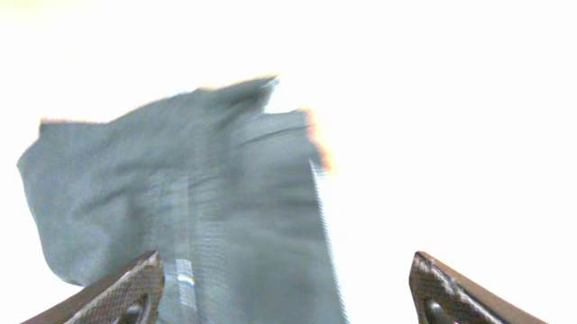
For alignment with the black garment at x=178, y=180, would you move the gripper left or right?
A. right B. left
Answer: B.
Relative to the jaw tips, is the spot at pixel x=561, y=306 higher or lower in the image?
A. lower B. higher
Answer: A.
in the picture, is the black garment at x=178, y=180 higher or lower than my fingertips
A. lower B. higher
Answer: B.
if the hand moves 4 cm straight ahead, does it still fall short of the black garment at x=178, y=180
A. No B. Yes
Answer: B.
